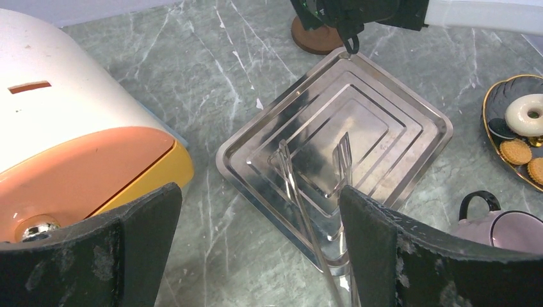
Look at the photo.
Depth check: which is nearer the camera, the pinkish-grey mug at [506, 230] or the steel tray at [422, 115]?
It looks like the pinkish-grey mug is nearer.
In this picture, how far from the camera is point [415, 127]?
About 479 mm from the camera.
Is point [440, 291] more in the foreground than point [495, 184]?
yes
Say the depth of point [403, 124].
Maybe 481 mm.
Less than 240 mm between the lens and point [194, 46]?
no
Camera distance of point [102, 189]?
It's roughly 209 mm from the lens.
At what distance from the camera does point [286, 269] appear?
Approximately 376 mm.
